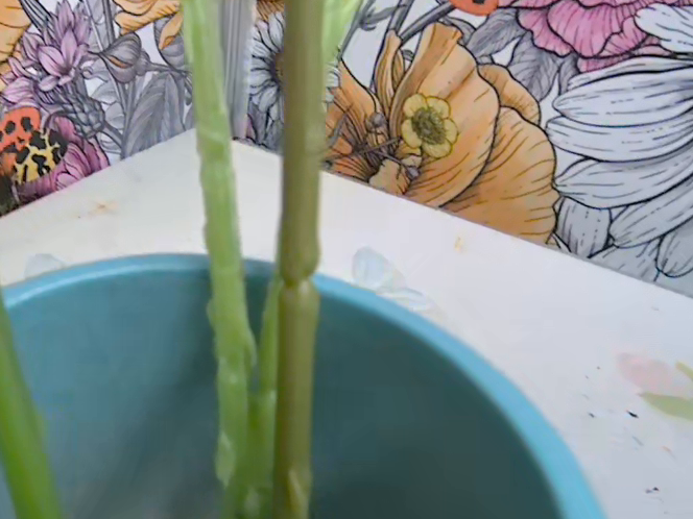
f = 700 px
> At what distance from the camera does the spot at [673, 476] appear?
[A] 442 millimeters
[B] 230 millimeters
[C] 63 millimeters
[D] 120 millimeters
[A]
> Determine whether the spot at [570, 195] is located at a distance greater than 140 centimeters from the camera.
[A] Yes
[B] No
[B]
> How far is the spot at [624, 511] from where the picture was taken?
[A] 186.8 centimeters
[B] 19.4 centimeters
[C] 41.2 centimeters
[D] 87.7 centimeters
[C]
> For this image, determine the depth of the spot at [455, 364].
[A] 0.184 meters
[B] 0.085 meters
[B]
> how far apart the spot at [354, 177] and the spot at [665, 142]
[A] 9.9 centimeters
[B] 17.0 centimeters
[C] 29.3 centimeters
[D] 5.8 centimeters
[C]
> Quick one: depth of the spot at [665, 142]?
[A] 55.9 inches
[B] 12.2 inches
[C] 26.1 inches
[C]
